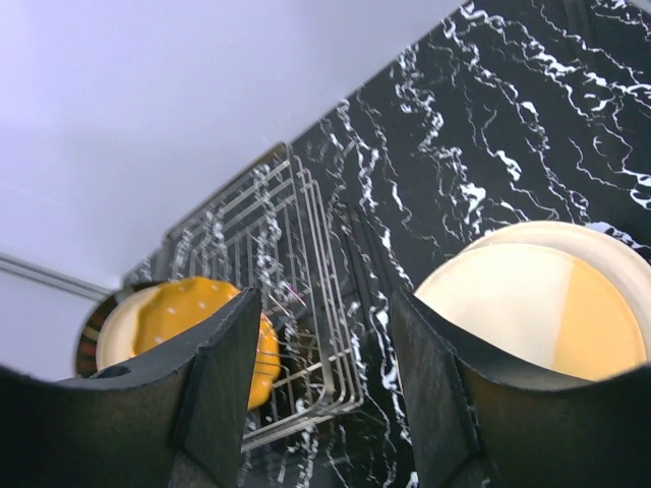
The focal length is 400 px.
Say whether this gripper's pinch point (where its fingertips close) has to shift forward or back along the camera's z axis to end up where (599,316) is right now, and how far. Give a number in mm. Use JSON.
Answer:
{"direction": "forward", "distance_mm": 180}

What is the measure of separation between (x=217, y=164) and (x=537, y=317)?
661 millimetres

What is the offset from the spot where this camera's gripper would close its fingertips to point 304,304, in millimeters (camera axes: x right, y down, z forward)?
(-35, 63, 435)

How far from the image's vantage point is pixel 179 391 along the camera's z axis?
6.8 cm

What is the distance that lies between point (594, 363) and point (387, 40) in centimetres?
59.3

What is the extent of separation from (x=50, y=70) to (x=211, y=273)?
41.8cm

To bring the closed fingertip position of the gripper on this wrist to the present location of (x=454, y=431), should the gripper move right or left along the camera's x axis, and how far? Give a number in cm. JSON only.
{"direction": "right", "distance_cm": 2.5}

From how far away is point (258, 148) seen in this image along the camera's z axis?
807mm

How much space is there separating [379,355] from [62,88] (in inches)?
25.46

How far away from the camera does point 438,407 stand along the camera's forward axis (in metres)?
0.084

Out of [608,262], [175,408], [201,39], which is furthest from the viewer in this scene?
[201,39]

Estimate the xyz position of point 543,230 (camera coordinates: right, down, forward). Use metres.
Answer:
(0.214, -0.018, 0.395)

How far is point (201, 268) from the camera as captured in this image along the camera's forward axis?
0.805m

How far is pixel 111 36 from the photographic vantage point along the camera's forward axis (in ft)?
1.946

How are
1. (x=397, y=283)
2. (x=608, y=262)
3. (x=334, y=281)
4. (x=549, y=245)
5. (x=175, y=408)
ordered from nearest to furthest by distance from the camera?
(x=175, y=408) < (x=608, y=262) < (x=549, y=245) < (x=397, y=283) < (x=334, y=281)

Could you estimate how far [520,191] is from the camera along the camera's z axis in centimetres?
45.2

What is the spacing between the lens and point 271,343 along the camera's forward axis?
558 millimetres

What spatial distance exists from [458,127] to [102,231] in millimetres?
784

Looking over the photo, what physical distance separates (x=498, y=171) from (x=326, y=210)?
0.885ft

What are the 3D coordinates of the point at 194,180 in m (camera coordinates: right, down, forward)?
(-0.283, -0.143, 0.835)

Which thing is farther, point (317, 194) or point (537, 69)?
point (317, 194)

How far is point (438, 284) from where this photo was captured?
435 millimetres

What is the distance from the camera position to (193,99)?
696mm

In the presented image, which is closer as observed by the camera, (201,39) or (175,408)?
(175,408)

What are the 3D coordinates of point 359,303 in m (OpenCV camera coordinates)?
(0.039, 0.072, 0.524)

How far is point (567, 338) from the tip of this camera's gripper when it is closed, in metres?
0.282

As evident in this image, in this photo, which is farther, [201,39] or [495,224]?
[201,39]
